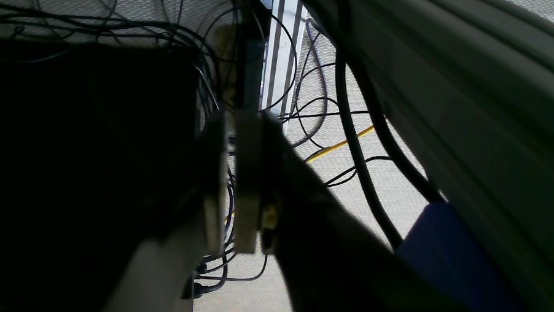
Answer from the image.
closest to cam between the surface at (538, 133) and the surface at (413, 150)? The surface at (538, 133)
Quick sanity check: the grey aluminium rail @ (485, 101) more than 70 millimetres out from the camera? Yes
Is the camera more than 69 millimetres away from the surface at (535, 141)? Yes
